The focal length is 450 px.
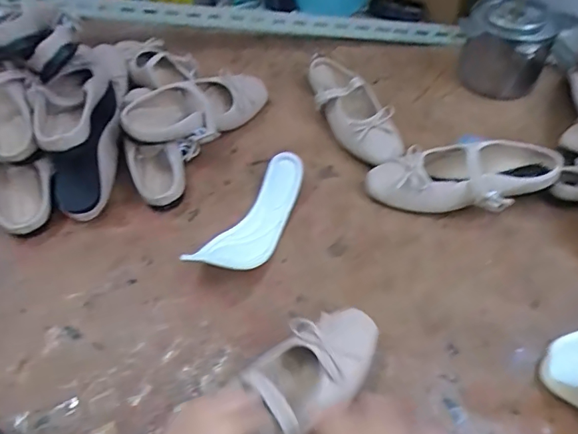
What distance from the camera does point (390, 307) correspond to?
0.52 m

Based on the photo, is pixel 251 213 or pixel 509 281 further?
pixel 251 213

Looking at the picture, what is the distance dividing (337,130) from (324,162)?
52 millimetres

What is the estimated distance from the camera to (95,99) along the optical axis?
63.1cm

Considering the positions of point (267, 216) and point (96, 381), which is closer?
point (96, 381)

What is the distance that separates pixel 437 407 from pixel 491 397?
0.06 m

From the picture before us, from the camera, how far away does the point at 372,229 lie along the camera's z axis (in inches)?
23.32

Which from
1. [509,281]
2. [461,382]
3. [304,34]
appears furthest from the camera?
[304,34]

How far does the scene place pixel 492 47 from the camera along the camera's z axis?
2.297 feet

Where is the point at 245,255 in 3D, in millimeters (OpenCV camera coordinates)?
(-53, 48, 567)

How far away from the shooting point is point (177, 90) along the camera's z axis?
0.68 meters

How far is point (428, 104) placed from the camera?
2.377 feet

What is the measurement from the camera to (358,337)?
1.496ft

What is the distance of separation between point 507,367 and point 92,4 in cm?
89.6

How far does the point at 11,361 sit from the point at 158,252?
0.630 ft

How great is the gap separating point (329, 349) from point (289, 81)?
20.10 inches

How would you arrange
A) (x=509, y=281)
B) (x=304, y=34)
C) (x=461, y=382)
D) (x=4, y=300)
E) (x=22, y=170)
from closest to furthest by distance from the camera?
(x=461, y=382), (x=509, y=281), (x=4, y=300), (x=22, y=170), (x=304, y=34)

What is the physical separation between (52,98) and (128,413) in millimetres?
447

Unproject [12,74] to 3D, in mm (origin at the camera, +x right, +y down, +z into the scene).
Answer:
(-368, -191, 636)

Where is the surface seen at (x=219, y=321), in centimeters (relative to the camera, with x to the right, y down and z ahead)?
(-8.1, 12.2, 53.8)

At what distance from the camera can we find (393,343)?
0.49 metres

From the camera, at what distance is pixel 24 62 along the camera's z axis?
64.9 centimetres

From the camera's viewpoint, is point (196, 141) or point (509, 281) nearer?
point (509, 281)
